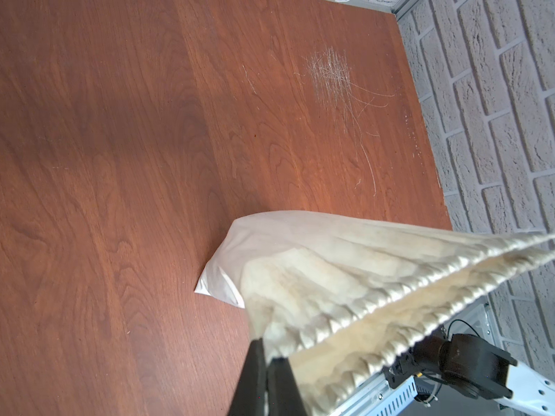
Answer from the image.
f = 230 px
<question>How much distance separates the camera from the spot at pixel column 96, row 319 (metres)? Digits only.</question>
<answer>0.277</answer>
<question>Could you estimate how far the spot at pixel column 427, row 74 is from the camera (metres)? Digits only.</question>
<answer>0.674</answer>
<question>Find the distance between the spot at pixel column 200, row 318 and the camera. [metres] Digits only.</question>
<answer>0.331</answer>
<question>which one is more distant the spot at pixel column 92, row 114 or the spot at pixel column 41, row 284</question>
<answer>spot at pixel column 92, row 114</answer>
